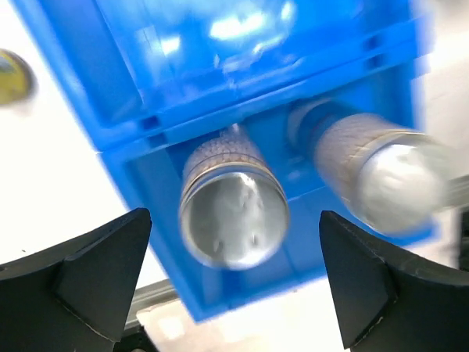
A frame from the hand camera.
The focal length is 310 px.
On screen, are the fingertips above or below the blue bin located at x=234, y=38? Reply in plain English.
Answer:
In the frame, the fingertips are below the blue bin located at x=234, y=38.
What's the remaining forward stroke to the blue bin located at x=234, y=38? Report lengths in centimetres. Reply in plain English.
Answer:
Approximately 18.2 cm.
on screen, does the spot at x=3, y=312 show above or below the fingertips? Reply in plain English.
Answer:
In the image, the spot at x=3, y=312 is below the fingertips.
